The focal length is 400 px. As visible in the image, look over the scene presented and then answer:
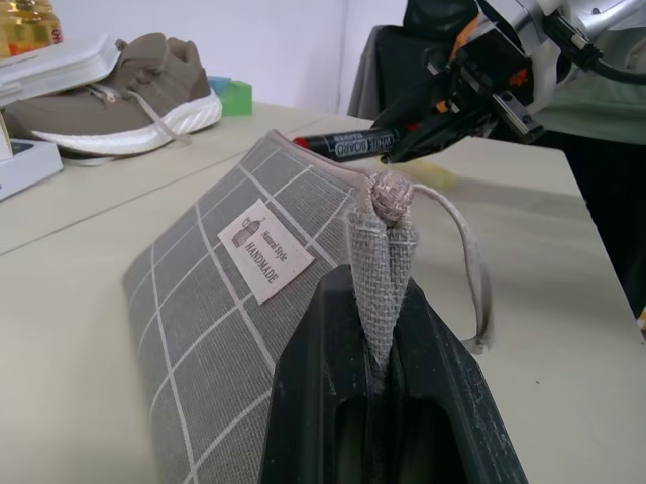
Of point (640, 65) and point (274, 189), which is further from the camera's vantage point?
point (640, 65)

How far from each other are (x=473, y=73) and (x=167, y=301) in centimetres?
22.8

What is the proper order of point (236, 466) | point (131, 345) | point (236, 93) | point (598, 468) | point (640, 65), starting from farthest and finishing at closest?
1. point (236, 93)
2. point (640, 65)
3. point (131, 345)
4. point (598, 468)
5. point (236, 466)

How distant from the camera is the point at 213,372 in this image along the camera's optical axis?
0.13 metres

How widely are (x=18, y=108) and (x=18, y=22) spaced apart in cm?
18.4

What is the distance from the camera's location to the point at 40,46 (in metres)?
0.50

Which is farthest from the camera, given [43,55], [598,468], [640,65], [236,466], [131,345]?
[43,55]

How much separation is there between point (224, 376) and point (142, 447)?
47mm

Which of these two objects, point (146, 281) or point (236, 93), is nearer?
point (146, 281)

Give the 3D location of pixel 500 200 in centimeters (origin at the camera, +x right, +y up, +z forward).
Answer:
(18.4, 4.7, 40.9)

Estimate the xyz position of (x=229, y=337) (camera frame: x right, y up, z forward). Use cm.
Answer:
(-3.2, -3.2, 13.8)

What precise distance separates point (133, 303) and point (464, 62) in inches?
9.71

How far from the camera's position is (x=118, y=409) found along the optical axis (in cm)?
15.6

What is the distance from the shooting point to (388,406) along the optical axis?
0.201 ft

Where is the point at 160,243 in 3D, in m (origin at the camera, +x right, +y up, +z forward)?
(-0.090, 0.001, 0.222)

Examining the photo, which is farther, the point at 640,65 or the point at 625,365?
the point at 640,65

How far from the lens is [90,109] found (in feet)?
1.34

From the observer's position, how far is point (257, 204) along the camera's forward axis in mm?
178

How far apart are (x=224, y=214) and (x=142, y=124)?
0.32 metres

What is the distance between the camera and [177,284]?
0.18 m

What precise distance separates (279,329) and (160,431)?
64 mm

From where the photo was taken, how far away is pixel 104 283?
232 mm

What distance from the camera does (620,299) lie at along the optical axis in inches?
10.39
